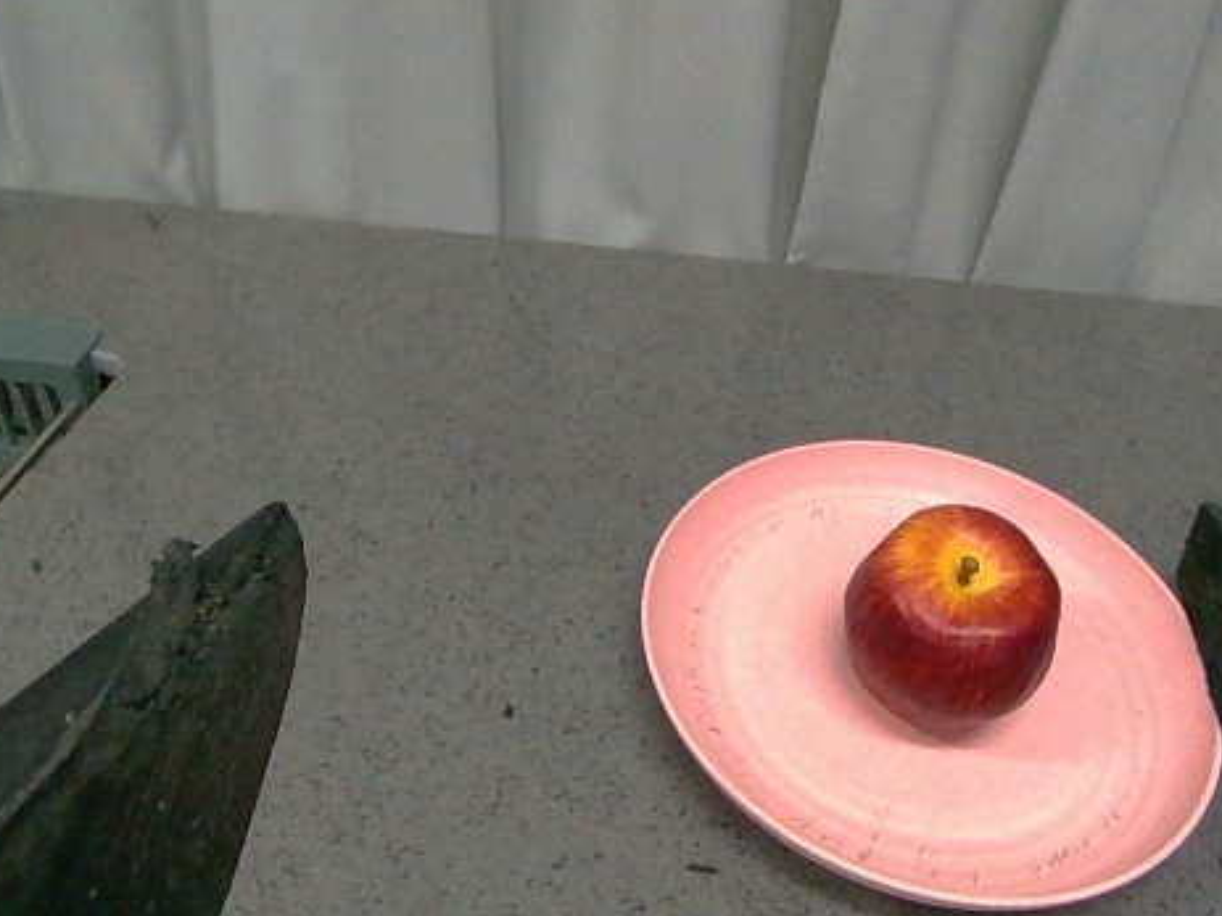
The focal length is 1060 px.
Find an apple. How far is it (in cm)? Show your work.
Position in the image: (948, 605)
Endpoints: (875, 698), (1030, 543)
Size in pixels = sqrt((1030 - 875)^2 + (698 - 543)^2) = 219 px
Physical size: about 8.2 cm
Depth = focal length * physical size / size in pixels = 1060 * 8.2 / 219 = 39.7 cm
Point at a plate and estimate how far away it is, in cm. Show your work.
Position in the image: (1067, 798)
Endpoints: (660, 540), (1201, 810)
Size in pixels = sqrt((1201 - 660)^2 + (810 - 540)^2) = 605 px
Physical size: about 22.4 cm
Depth = focal length * physical size / size in pixels = 1060 * 22.4 / 605 = 39.2 cm
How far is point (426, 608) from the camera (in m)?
0.460
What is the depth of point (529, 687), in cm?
42.7
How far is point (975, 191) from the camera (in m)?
0.698
